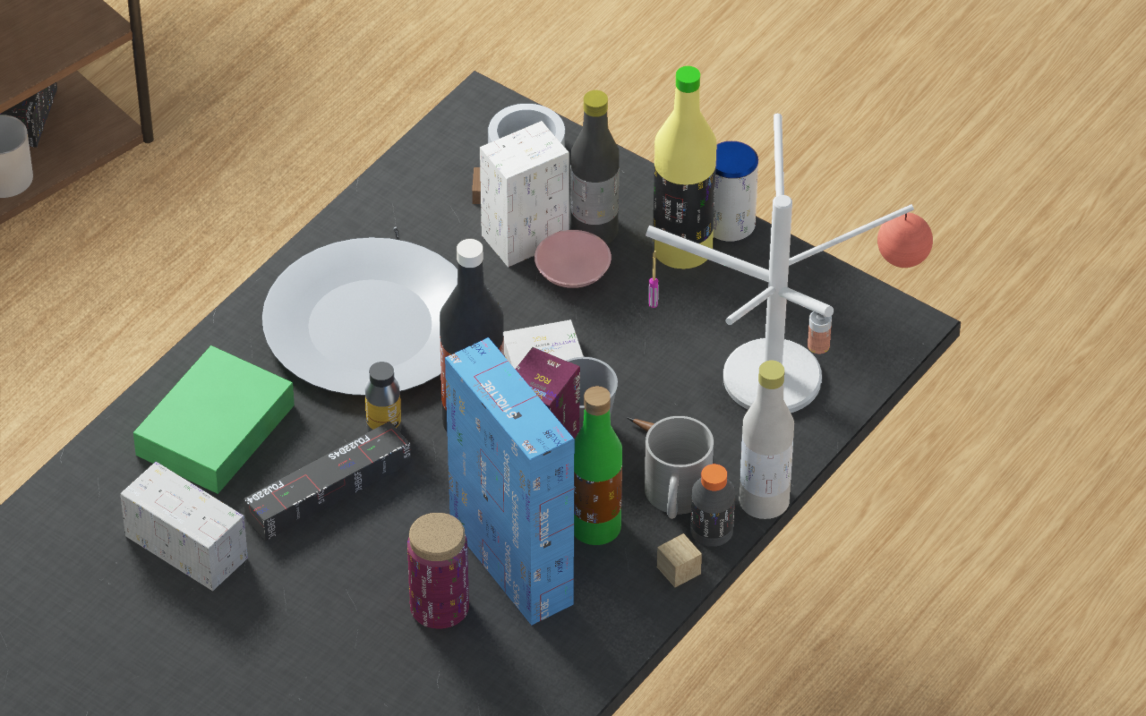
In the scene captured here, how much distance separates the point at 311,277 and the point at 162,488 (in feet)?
1.429

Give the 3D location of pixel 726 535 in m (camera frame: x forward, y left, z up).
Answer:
(4.777, -0.181, -0.210)

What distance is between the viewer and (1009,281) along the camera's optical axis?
608.7 centimetres

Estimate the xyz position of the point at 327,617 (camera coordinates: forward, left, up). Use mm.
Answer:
(4709, 286, -302)

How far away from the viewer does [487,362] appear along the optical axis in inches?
180.35

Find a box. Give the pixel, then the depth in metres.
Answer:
(214, 419), 4.859 metres

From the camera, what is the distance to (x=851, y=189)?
6.218 m

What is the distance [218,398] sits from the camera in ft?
16.015

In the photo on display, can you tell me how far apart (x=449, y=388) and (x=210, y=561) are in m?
0.354

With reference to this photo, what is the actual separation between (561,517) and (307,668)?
34.8 cm

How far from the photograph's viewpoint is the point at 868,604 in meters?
5.667

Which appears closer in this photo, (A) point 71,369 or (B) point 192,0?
(A) point 71,369

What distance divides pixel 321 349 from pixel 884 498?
1128 mm

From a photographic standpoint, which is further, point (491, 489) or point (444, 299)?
point (444, 299)

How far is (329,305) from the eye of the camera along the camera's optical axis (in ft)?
16.529

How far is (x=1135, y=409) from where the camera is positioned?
591.4 centimetres

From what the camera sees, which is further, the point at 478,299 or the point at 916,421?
the point at 916,421

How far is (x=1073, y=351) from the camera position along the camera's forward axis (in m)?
5.992
